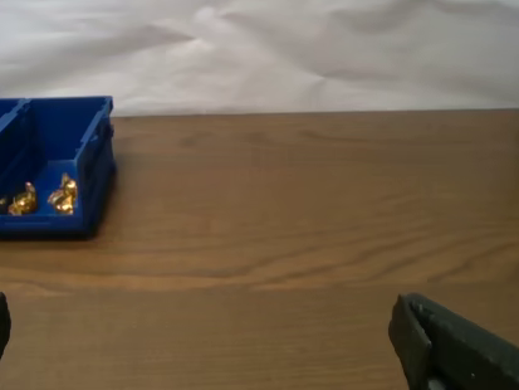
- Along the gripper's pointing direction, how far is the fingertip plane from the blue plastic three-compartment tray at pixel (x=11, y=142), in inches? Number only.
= 11.7
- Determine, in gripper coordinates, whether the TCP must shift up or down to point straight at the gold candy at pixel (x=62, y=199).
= down
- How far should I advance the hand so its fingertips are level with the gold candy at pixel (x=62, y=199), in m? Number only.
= 0.268
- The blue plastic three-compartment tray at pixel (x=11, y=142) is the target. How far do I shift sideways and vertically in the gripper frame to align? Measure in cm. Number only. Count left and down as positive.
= [19.9, 10.0]
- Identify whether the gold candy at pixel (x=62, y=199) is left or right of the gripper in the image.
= left
